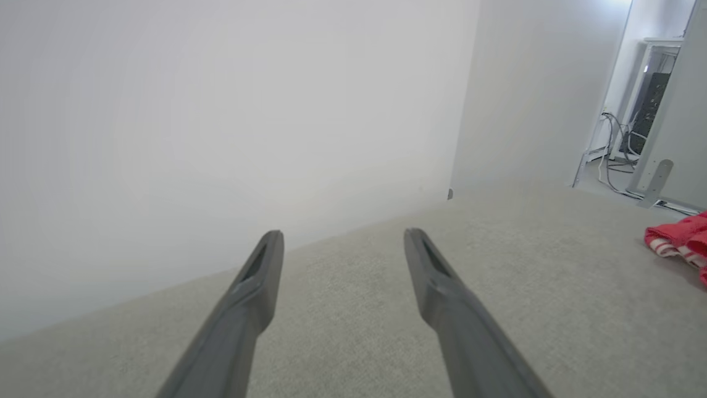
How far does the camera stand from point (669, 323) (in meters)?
0.25

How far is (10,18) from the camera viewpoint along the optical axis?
24.3cm

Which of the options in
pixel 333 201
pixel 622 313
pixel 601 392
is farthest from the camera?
pixel 333 201

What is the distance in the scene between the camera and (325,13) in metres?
0.42

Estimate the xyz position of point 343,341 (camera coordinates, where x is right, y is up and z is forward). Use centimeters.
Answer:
(-0.8, -10.8, 23.7)

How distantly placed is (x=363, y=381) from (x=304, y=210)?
337 millimetres

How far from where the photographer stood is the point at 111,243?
1.165 ft

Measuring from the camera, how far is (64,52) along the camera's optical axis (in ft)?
0.90

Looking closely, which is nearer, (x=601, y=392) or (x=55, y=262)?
(x=601, y=392)

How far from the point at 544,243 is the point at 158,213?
0.47 metres

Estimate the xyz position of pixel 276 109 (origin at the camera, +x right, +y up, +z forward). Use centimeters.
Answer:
(-10.9, 12.8, 43.0)

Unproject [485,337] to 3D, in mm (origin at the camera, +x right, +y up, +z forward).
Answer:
(27, -29, 65)

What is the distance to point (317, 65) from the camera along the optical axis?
44.4cm

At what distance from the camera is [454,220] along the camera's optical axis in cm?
42.2

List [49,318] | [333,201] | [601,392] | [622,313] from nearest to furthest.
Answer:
[601,392]
[622,313]
[49,318]
[333,201]

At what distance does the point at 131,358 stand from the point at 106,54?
291 millimetres

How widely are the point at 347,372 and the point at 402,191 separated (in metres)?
0.47

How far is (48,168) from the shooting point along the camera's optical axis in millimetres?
299

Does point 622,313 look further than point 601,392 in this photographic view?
Yes

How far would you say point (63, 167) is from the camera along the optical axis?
12.06 inches

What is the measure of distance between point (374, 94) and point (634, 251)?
1.347 ft

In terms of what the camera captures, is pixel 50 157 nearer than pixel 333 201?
Yes

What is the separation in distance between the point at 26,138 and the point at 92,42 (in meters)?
0.12
